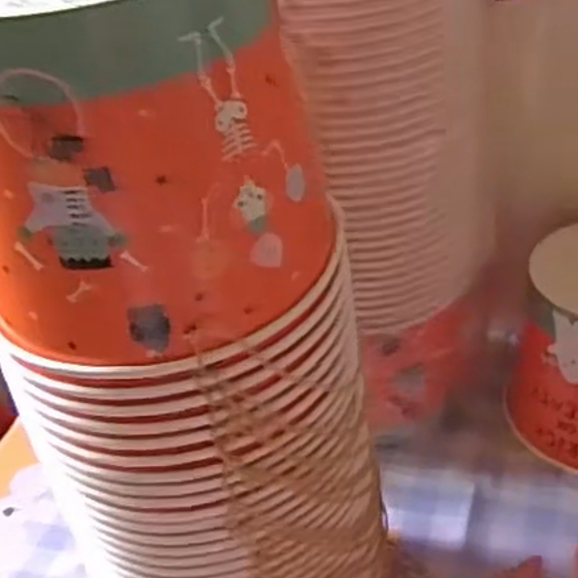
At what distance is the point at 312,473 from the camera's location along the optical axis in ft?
1.321

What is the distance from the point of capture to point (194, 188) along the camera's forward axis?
0.308 meters

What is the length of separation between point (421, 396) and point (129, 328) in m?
0.351

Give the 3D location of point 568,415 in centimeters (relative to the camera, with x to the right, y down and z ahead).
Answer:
(20.5, 9.3, 61.6)

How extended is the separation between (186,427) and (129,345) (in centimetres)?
4.6

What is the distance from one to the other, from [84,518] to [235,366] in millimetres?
128

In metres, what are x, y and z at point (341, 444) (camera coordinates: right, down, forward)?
(0.026, 0.075, 0.414)

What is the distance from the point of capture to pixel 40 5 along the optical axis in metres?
0.318

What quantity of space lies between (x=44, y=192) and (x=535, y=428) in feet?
1.513

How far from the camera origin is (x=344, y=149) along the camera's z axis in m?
0.498

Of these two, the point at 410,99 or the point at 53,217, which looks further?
the point at 410,99

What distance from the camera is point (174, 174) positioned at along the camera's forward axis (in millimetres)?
302

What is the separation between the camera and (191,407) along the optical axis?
350 mm

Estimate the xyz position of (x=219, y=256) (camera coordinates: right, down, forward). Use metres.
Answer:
(-0.025, -0.012, 0.320)

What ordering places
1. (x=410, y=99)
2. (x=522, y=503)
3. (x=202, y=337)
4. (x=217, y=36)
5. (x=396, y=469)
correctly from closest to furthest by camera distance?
(x=217, y=36), (x=202, y=337), (x=410, y=99), (x=522, y=503), (x=396, y=469)

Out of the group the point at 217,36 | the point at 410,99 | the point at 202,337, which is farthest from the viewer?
the point at 410,99

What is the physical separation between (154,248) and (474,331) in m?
0.404

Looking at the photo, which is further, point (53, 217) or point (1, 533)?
point (1, 533)

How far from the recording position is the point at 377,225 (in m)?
0.526

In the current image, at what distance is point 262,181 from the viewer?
0.323m

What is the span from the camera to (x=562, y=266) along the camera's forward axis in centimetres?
62.4

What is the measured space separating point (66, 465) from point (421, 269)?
0.838 ft

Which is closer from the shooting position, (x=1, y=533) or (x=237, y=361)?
(x=237, y=361)
